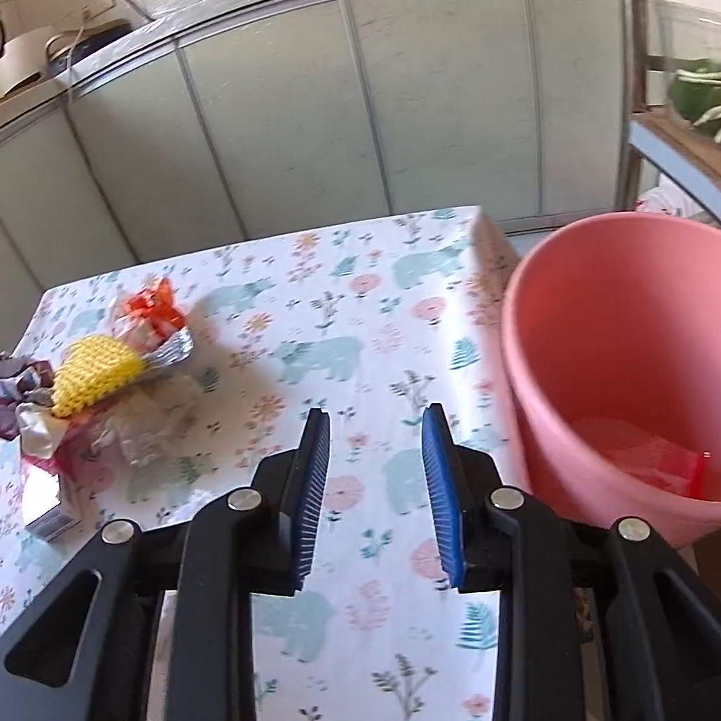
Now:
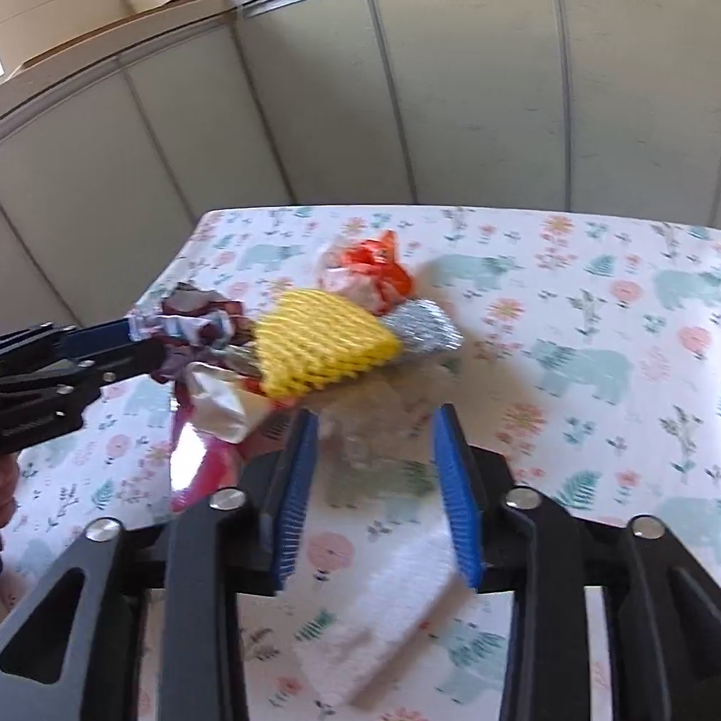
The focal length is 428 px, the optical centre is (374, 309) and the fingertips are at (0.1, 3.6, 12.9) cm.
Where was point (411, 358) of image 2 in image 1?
[160, 373]
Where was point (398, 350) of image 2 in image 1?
[143, 366]
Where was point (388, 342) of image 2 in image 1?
[132, 361]
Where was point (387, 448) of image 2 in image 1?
[151, 445]
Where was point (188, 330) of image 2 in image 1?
[10, 388]
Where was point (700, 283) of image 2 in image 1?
[440, 258]
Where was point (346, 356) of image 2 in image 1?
[101, 376]
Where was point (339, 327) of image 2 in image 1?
[100, 357]
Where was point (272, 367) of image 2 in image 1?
[58, 395]
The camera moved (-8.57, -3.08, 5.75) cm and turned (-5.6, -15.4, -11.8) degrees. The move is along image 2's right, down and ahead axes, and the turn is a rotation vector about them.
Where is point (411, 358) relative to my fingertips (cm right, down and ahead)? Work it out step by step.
Match in image 1: (160, 373)
Lens distortion: too large to triangulate
Depth ≈ 21.3 cm
Right of the camera = (x − centre x) × depth / focal length = (411 − 374) × 21.3 / 428 = 1.8 cm
Down from the camera = (y − centre y) × depth / focal length = (358 − 309) × 21.3 / 428 = 2.4 cm
From the fingertips = (right, down, depth) − fingertips = (1.8, 2.4, 21.3) − (0.1, 3.6, 12.9) = (1.7, -1.2, 8.4) cm
Between the fingers? no
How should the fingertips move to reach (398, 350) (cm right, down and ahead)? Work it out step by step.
Match in image 1: (143, 366)
Lens distortion: too large to triangulate
Depth ≈ 19.7 cm
Right of the camera = (x − centre x) × depth / focal length = (398 − 374) × 19.7 / 428 = 1.1 cm
Down from the camera = (y − centre y) × depth / focal length = (350 − 309) × 19.7 / 428 = 1.9 cm
From the fingertips = (right, down, depth) − fingertips = (1.1, 1.9, 19.7) − (0.1, 3.6, 12.9) = (1.0, -1.7, 6.8) cm
Between the fingers? no
